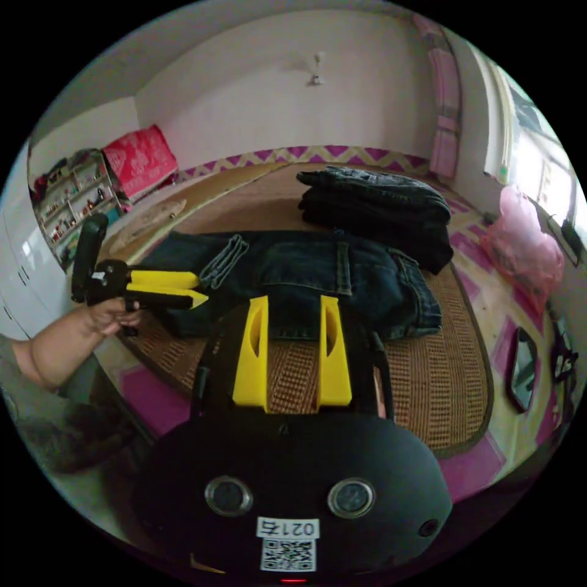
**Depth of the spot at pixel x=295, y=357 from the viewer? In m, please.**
0.234

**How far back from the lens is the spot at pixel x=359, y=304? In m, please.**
0.230

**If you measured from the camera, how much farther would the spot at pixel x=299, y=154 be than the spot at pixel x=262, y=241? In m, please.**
1.083

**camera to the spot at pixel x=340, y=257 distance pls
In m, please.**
0.302

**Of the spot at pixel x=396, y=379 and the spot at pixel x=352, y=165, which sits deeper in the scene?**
spot at pixel x=352, y=165

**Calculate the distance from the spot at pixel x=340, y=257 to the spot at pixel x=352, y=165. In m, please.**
1.618

